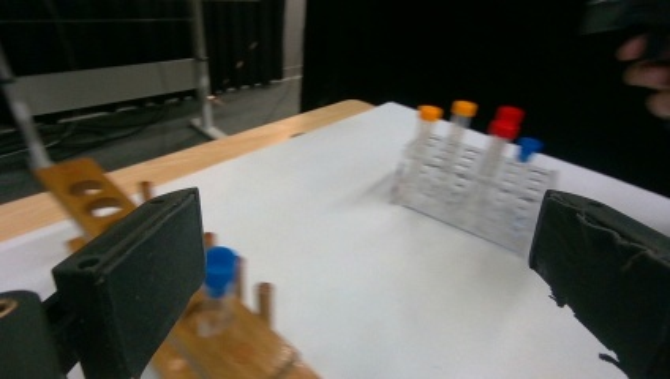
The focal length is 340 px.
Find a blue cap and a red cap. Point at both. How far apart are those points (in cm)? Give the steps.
Blue cap: pixel (222, 256), depth ≈ 15.1 cm
Red cap: pixel (503, 128), depth ≈ 32.1 cm
Gap in the image plane ≈ 22.6 cm
Depth gap = 32.1 - 15.1 = 17.0 cm
Straight-line distance = √(gap in the image plane² + depth gap²) = √(22.6² + 17.0²) = 28.3 cm
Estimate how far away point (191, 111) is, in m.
2.113
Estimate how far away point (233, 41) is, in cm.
227.5
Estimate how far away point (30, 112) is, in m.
1.335
